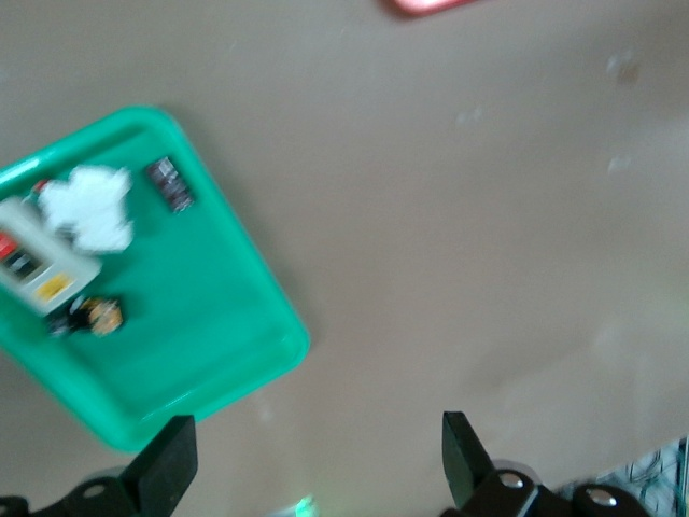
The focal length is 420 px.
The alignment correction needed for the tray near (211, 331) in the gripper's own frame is 0.153 meters to the left and 0.048 meters down.
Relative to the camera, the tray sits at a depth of 0.497 meters.
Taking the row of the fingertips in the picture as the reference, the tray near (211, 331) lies above it.
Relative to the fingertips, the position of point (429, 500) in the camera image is lower.
